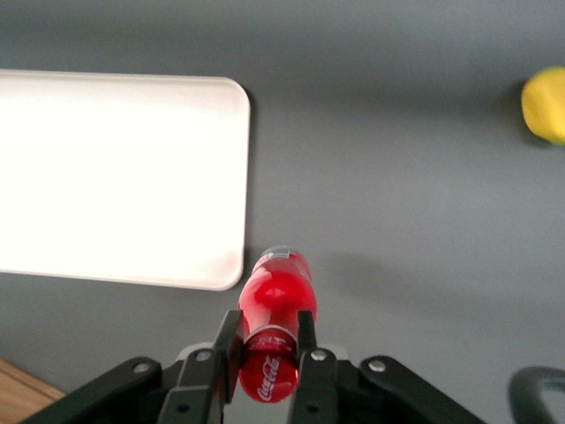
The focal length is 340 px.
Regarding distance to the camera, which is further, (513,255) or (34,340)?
(34,340)

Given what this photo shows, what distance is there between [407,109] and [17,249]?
1.818 ft

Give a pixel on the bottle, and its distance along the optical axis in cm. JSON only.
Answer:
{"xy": [275, 296], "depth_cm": 19.9}

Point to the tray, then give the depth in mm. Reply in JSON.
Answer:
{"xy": [116, 177], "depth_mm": 447}

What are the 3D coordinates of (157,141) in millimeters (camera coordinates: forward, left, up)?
(438, 167, 91)

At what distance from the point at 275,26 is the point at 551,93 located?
0.318 metres

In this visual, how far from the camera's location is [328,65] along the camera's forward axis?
0.416m

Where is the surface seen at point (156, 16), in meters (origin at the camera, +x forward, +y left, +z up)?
(0.424, 0.163, 0.246)

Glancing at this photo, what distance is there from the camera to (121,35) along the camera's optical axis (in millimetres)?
429

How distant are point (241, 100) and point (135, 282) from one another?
281 mm

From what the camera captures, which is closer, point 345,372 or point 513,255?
point 345,372

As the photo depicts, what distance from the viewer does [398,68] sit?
1.348 ft

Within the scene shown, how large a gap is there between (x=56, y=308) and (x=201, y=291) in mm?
212

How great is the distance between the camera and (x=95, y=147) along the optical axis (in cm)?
44.5

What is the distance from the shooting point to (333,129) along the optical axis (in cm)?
42.3

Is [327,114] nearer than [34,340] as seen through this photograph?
Yes

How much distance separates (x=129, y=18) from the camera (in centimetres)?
42.6

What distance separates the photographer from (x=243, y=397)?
0.469 m

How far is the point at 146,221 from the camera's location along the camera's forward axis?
1.476 ft
